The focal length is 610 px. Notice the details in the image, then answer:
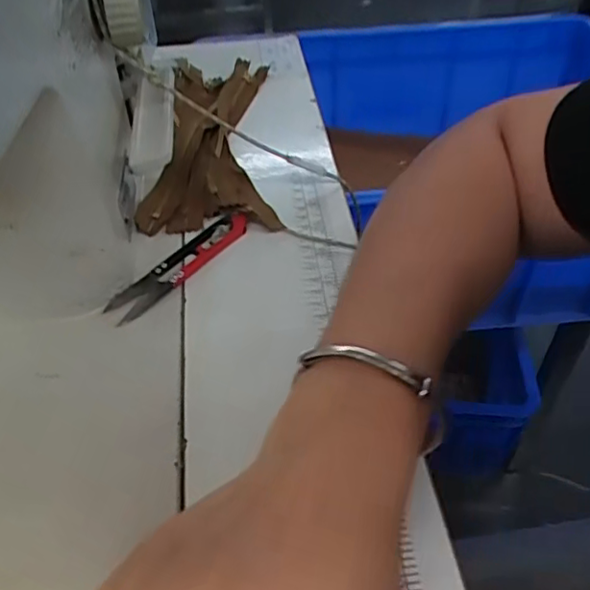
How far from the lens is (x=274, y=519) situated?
18.7 centimetres

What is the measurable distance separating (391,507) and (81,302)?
0.218m

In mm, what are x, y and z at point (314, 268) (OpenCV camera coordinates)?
(12, -16, 367)

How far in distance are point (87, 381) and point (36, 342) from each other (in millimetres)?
40

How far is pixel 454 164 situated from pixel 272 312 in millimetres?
125

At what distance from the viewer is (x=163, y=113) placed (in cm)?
36.4

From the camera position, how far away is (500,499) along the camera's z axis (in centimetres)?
101.2

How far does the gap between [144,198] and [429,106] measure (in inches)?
15.34

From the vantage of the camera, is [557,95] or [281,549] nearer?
[281,549]

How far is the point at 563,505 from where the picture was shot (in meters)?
1.030

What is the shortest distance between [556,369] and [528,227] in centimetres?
67.9

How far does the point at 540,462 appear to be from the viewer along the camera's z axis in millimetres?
1030

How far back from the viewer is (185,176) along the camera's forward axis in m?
0.417

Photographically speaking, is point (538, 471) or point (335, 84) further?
point (538, 471)

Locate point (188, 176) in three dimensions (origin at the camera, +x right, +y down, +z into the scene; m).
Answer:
(-0.072, -0.081, 0.417)

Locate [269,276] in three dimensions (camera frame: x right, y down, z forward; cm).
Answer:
(-1.5, -1.1, 36.1)

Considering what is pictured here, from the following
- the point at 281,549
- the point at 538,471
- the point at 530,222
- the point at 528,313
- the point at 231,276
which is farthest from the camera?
the point at 538,471

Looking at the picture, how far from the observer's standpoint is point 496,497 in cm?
101.0

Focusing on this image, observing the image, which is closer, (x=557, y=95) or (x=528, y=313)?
(x=557, y=95)

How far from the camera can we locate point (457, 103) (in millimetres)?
661

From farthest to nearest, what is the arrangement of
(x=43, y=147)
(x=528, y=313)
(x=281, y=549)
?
1. (x=528, y=313)
2. (x=43, y=147)
3. (x=281, y=549)

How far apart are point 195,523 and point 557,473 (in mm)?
988

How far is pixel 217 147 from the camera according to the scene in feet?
1.425
